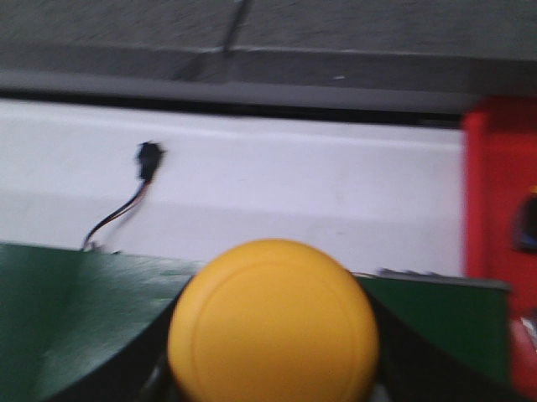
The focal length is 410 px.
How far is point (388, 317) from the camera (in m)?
0.087
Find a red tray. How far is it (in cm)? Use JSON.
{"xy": [500, 127], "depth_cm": 36.4}
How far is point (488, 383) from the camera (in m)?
0.063
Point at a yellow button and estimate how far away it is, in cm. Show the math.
Location: (273, 324)
Opposite edges: (172, 320), (374, 320)
Size in pixels = 374 - 172 = 202 px
Real size ≈ 4.1 cm
Distance from the camera = focal length * real size / size in pixels = 410 * 4.1 / 202 = 8.3 cm
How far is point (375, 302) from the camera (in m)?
0.093
